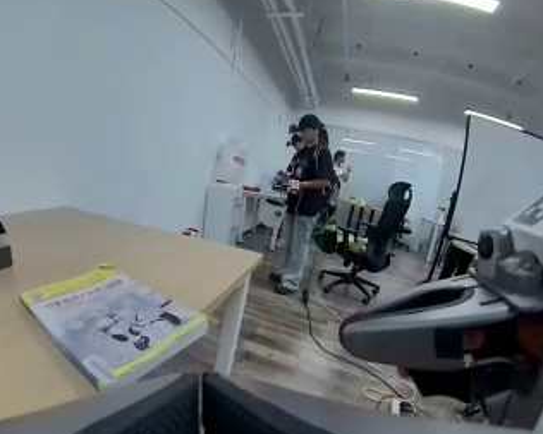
Tell me which of the spot at pixel 237,50 and the spot at pixel 205,103 is more distant from the lens. The spot at pixel 237,50.
Work out which of the spot at pixel 143,235 and the spot at pixel 262,40 is closer to the camera. The spot at pixel 143,235.
How far is it from the spot at pixel 413,278 over to the spot at pixel 262,40? Answer in centimeters. 391 centimetres.
For this image, is the camera closer to the spot at pixel 301,47 or not, when compared with the spot at pixel 274,50? Yes.
